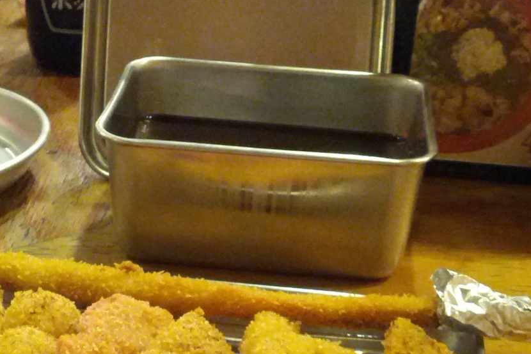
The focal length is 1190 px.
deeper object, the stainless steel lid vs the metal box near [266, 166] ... The stainless steel lid.
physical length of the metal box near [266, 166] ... 13.2 centimetres.
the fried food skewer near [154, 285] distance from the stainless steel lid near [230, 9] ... 16.7 centimetres.
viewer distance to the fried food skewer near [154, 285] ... 45.8 centimetres.
